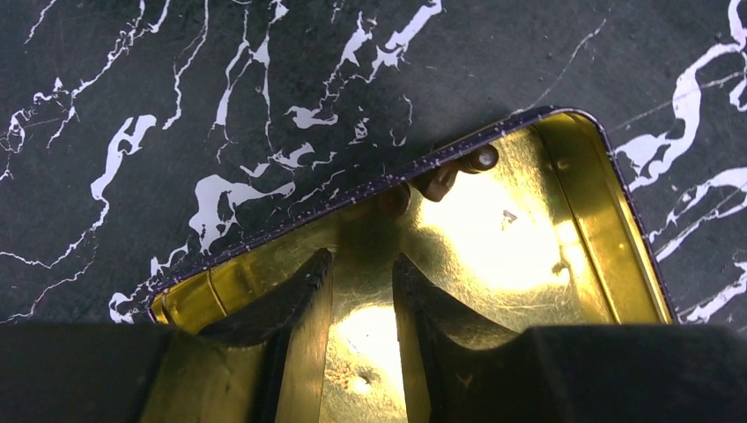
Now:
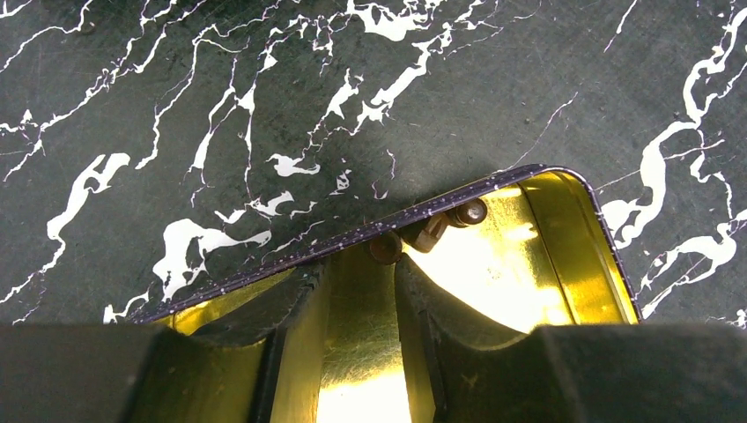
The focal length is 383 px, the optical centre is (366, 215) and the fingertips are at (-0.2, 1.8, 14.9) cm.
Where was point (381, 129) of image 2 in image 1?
[397, 74]
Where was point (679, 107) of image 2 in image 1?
[722, 27]
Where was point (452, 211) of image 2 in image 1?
[463, 159]
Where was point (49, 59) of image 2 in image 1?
[69, 25]
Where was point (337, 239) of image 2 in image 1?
[351, 193]
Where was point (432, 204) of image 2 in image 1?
[440, 154]
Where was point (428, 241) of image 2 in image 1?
[439, 189]
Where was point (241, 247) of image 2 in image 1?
[268, 199]
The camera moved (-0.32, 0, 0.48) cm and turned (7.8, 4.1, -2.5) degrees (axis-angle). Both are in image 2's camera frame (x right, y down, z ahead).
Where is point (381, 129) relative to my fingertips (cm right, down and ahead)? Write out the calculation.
Match in image 1: (397, 74)
Lens distortion: small
Corrected for the turn = (397, 74) rotated by (-7.8, -4.1, 2.5) degrees = (374, 132)
Disparity in x = 374 − 381 = -7 px, too small to triangulate
Depth by eye ≈ 17.2 cm
Right of the camera = (x − centre x) × depth ÷ focal length = (381 − 366) × 17.2 ÷ 383 = 0.7 cm
Down from the camera = (y − centre y) × depth ÷ focal length = (129 − 215) × 17.2 ÷ 383 = -3.9 cm
From the fingertips = (right, down, depth) − fingertips = (0.7, -3.9, 17.2) − (-0.2, 1.8, 14.9) = (0.9, -5.7, 2.3) cm
If I closed now, would that point be between the fingertips? no
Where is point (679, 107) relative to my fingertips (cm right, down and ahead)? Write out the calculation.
Match in image 1: (722, 27)
Lens distortion: small, but the point shifts too little to triangulate reliably
Depth by eye ≈ 17.2 cm
Right of the camera ≈ 14.3 cm
Down from the camera ≈ -4.9 cm
From the fingertips = (right, down, depth) − fingertips = (14.3, -4.9, 17.2) − (-0.2, 1.8, 14.9) = (14.5, -6.7, 2.3) cm
If I closed now, would that point be between the fingertips? no
